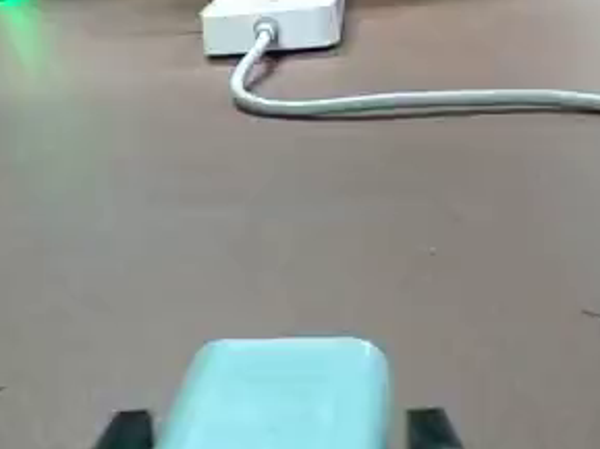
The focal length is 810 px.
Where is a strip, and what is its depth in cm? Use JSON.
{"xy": [277, 11], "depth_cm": 49.6}
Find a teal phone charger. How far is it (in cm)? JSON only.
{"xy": [268, 408], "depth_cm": 14.1}
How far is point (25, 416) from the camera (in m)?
0.189
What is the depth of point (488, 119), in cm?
35.7
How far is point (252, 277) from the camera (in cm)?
24.2
